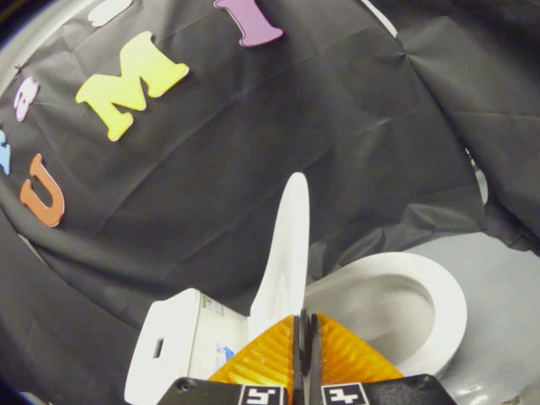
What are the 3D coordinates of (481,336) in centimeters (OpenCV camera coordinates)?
(67.5, 50.2, 45.8)

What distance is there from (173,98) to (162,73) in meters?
0.122

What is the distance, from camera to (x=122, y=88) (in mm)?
681

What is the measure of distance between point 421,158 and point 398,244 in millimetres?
507

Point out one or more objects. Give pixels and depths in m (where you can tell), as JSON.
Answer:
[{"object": "upright lid", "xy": [286, 246]}, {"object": "seat", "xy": [447, 308], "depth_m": 0.309}]

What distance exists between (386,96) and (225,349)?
3.352 ft

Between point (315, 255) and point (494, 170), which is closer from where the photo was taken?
point (494, 170)

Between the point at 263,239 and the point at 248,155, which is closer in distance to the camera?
the point at 248,155

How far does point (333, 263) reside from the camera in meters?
1.208

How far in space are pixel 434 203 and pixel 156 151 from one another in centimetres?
118.5

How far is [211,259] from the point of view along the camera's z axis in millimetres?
1113

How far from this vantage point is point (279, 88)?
31.55 inches

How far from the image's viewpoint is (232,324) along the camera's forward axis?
552 millimetres

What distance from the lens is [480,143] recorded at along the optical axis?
57.8 cm

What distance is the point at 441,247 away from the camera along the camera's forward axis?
0.946 meters

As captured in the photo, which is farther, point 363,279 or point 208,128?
point 208,128

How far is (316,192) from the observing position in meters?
1.028

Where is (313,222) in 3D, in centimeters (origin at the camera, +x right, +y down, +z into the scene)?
(19.5, 10.0, 109.6)
